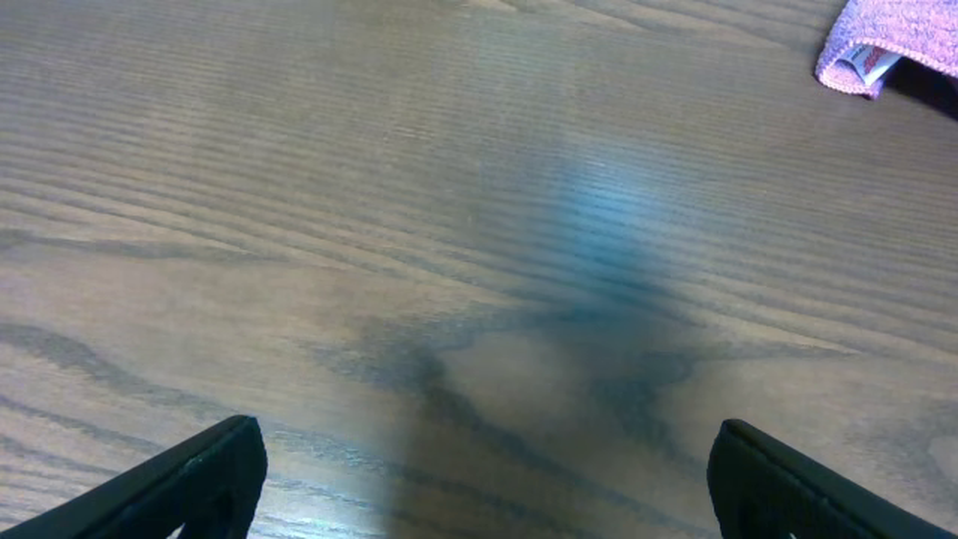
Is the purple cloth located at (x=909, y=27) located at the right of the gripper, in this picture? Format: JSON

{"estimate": true}

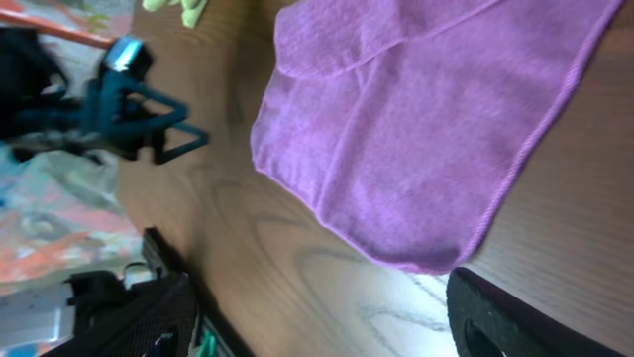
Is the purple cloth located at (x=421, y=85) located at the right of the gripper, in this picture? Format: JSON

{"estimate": true}

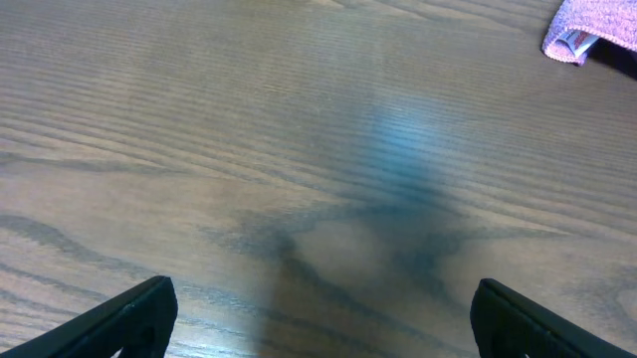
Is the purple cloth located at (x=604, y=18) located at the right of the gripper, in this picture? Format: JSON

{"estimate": true}

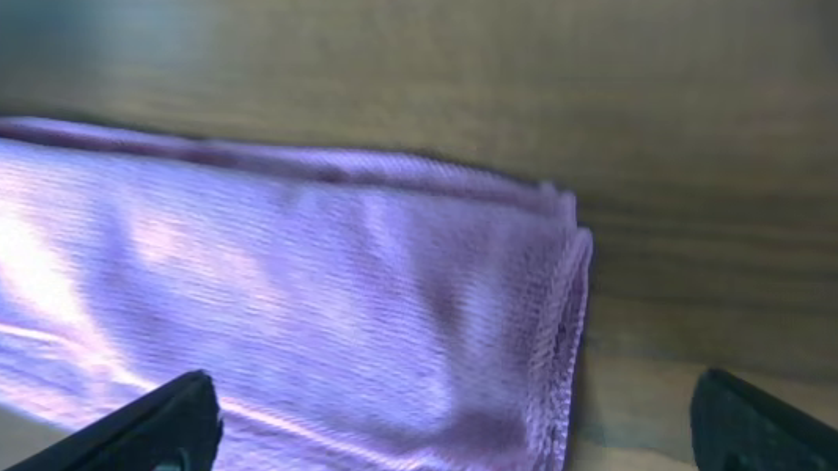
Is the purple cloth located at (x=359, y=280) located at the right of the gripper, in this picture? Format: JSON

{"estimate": false}

